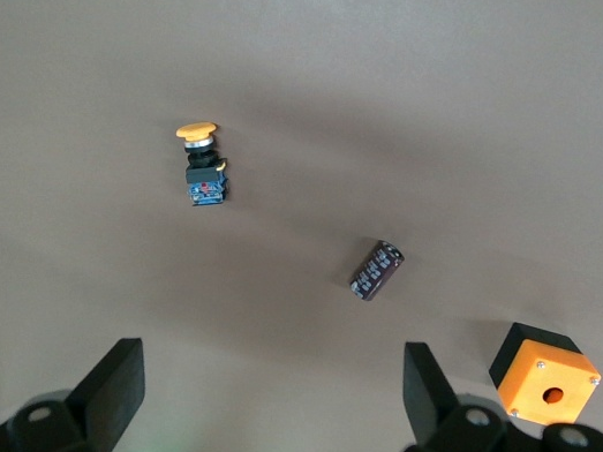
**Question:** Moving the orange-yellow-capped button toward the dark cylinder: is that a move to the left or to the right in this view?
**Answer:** Right

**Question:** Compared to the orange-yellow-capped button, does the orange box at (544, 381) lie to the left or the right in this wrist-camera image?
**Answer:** Right

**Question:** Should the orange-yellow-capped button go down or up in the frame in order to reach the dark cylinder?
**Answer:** Down

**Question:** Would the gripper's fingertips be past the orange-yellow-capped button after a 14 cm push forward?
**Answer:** No

